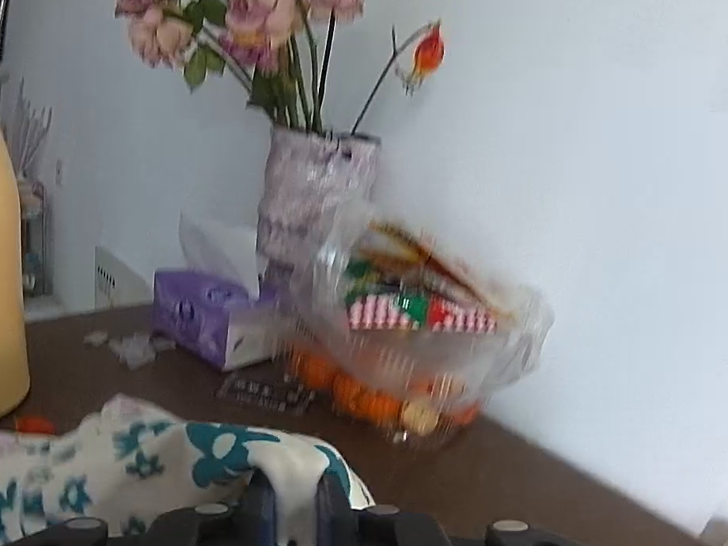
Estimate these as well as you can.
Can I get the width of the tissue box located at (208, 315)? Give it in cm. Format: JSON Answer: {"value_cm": 8}
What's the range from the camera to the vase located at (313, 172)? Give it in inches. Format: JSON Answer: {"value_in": 23}
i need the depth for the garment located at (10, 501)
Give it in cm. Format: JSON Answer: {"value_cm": 16}
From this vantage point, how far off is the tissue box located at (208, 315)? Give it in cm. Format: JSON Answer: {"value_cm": 59}
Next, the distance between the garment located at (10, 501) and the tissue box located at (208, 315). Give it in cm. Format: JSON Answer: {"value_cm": 43}
